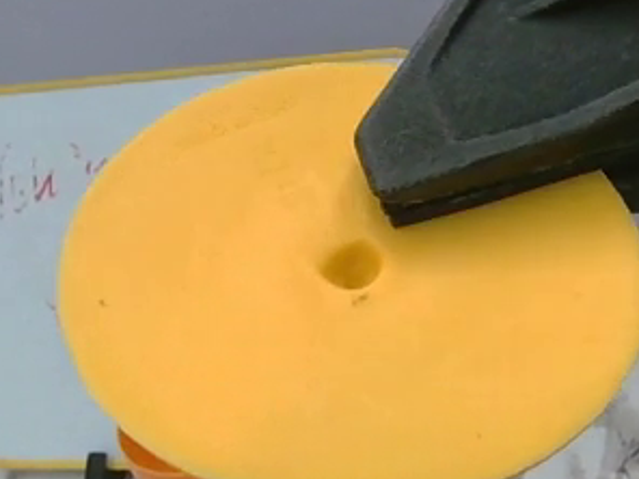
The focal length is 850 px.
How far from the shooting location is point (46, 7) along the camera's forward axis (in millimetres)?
762

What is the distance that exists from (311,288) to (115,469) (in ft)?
1.765

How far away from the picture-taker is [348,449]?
8.9cm

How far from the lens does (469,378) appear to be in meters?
0.094

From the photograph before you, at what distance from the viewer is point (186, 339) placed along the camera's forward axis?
0.099 meters

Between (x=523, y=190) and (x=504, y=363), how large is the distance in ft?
0.101

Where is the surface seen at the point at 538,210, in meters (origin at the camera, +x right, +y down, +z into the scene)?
(0.030, -0.004, 0.113)

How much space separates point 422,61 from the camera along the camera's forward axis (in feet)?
0.393

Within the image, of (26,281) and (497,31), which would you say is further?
(26,281)

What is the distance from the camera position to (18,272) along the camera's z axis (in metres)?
0.637

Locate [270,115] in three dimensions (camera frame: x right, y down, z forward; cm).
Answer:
(-0.7, -1.8, 12.3)

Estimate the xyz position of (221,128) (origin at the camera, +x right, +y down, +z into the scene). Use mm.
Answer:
(-13, -15, 121)

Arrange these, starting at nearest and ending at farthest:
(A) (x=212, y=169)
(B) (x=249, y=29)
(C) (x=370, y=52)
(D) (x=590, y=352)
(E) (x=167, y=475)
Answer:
(D) (x=590, y=352) → (A) (x=212, y=169) → (E) (x=167, y=475) → (C) (x=370, y=52) → (B) (x=249, y=29)

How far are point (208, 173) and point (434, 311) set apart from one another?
0.037m

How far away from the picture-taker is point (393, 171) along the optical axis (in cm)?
11.2

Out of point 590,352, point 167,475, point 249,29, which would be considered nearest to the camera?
point 590,352

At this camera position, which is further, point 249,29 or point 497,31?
point 249,29

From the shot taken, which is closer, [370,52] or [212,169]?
[212,169]

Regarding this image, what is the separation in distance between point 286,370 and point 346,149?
3.7 cm

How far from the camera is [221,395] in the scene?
0.094m

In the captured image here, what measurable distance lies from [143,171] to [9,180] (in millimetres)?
567

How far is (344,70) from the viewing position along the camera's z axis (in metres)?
0.128

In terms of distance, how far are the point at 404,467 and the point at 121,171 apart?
2.20 inches
